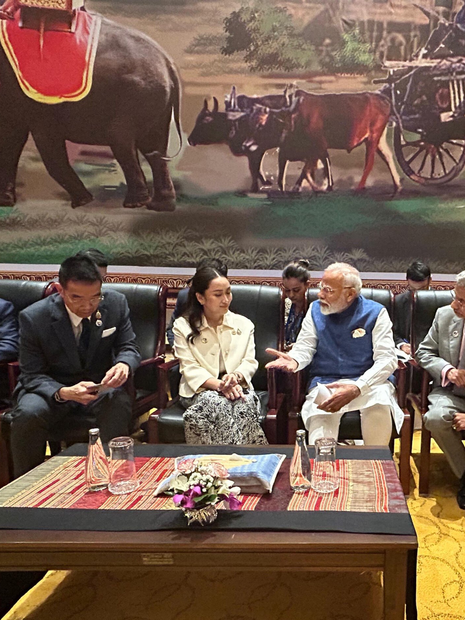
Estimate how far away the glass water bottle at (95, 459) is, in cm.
167.3
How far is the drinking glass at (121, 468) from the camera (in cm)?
169.0
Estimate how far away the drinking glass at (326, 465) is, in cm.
180.0
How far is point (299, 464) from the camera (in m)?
1.68
